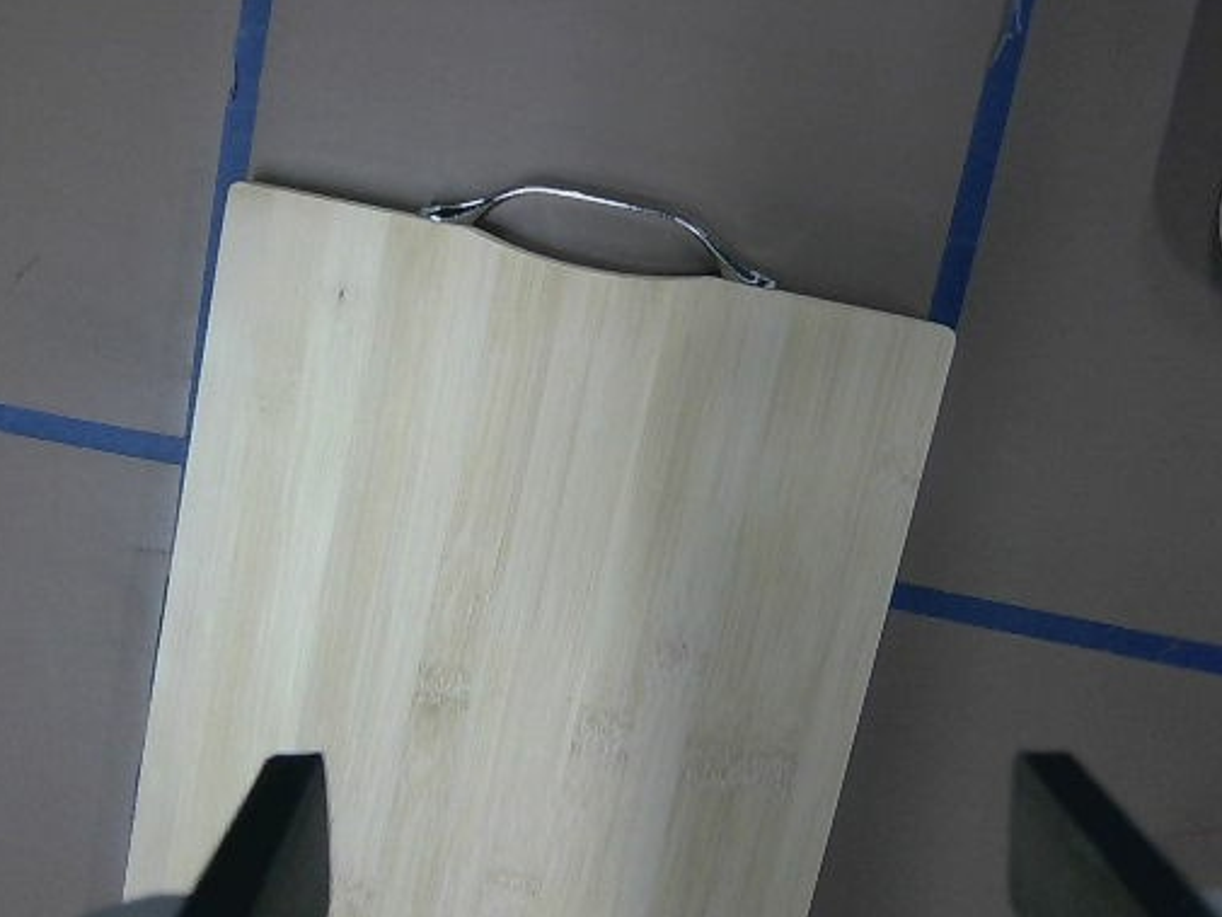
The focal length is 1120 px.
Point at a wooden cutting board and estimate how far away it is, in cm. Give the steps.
Position in the image: (543, 593)
Opposite edges: (176, 546), (865, 689)
Span in pixels = √((865 − 176)² + (689 − 546)²) = 704 px
True span ≈ 24.0 cm
Distance from the camera = focal length × true span / span in pixels = 1120 × 24.0 / 704 = 38.2 cm
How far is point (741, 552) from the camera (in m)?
0.373
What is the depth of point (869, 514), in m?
0.369
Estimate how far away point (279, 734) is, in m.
0.394
